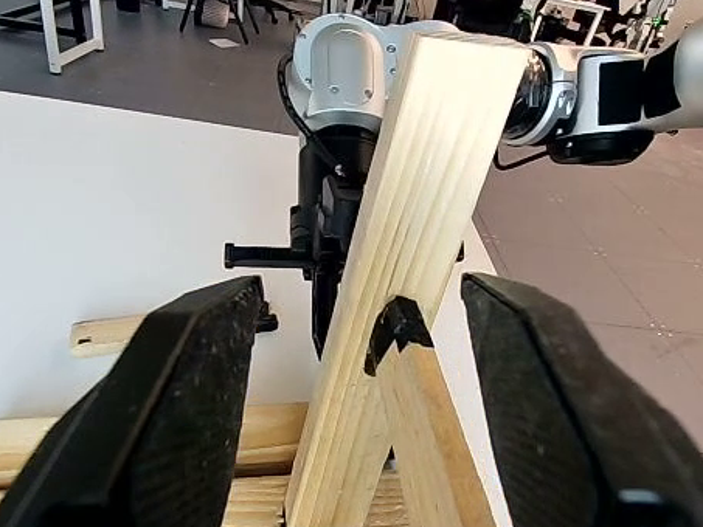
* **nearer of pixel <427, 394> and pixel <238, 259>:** pixel <427, 394>
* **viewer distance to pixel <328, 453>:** 18.7 centimetres
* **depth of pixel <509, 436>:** 7.5 centimetres
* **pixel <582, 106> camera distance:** 34.0 centimetres
